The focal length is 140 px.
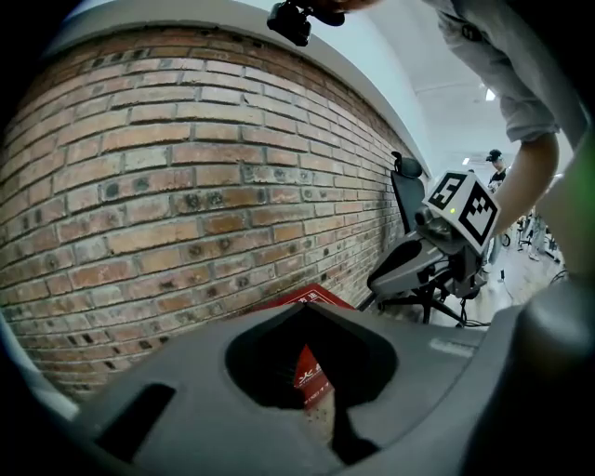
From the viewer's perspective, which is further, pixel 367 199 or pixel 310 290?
pixel 367 199

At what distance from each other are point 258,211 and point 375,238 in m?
0.806

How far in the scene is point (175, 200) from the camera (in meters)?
0.255

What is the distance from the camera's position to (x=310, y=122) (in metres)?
0.440

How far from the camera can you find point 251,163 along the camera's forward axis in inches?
13.78

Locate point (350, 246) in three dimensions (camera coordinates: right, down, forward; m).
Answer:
(0.270, 0.056, 0.706)

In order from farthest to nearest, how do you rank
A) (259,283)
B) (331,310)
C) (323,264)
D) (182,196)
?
(323,264)
(259,283)
(182,196)
(331,310)

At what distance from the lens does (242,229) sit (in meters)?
0.369

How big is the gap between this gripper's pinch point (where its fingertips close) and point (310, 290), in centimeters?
37.4

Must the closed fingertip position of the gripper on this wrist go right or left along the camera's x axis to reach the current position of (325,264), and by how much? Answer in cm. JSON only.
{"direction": "right", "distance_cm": 10.9}

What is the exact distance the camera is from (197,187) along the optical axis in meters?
0.281

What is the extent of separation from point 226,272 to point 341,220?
0.510m

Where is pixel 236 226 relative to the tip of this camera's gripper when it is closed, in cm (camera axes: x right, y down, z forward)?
(-17.5, -7.9, 24.5)

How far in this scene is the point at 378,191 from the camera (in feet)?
2.733

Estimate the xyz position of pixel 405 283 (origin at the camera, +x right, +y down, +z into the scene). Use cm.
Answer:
(13.4, 5.9, 14.7)

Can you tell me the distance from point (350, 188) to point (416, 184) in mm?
679

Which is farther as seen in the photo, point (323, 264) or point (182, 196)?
point (323, 264)

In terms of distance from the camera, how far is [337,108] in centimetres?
50.9

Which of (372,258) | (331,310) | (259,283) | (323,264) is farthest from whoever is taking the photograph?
(372,258)

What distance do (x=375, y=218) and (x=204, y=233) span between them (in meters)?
0.908

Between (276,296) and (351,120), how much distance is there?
893 mm

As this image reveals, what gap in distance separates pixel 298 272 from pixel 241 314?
0.248 metres

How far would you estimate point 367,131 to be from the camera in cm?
67.9

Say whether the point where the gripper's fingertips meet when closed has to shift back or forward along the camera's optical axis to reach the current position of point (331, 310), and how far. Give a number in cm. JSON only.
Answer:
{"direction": "back", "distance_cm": 1.8}

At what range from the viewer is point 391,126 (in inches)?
32.87

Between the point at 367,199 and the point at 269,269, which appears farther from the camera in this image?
the point at 367,199

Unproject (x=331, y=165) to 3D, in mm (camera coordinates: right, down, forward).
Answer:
(133, -294, 534)
